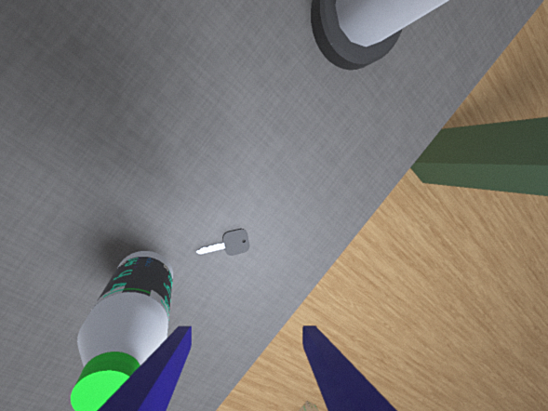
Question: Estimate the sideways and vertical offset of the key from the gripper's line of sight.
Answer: 18 millimetres left, 33 millimetres up

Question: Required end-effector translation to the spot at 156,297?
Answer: 66 millimetres left, 1 millimetre up, 59 millimetres forward

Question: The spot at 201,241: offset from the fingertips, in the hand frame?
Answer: 48 millimetres left, 35 millimetres up, 136 millimetres forward

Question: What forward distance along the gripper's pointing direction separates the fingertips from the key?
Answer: 140 millimetres

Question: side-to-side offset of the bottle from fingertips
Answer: 73 millimetres left

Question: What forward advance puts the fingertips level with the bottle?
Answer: 24 millimetres

